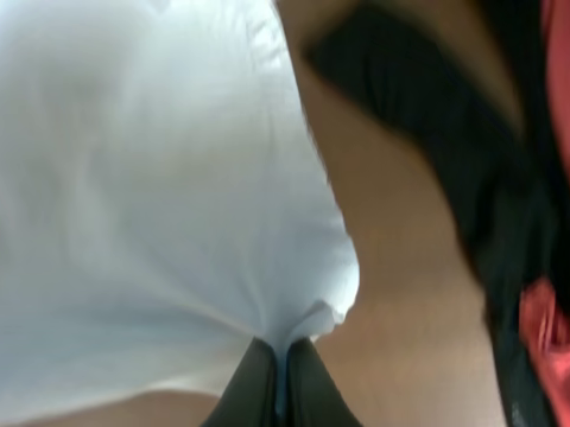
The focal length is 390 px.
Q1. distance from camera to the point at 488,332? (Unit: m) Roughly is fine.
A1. That's 0.41 meters.

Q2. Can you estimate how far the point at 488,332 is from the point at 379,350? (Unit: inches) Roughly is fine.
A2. Best guess: 5 inches.

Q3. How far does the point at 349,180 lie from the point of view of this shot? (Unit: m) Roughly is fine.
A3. About 0.47 meters from the camera.

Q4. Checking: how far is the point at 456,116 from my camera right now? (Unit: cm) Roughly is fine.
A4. Estimated at 44 centimeters.

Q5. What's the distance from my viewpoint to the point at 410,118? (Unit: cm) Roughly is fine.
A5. Somewhere near 45 centimeters.

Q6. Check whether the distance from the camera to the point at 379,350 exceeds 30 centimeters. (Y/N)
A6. Y

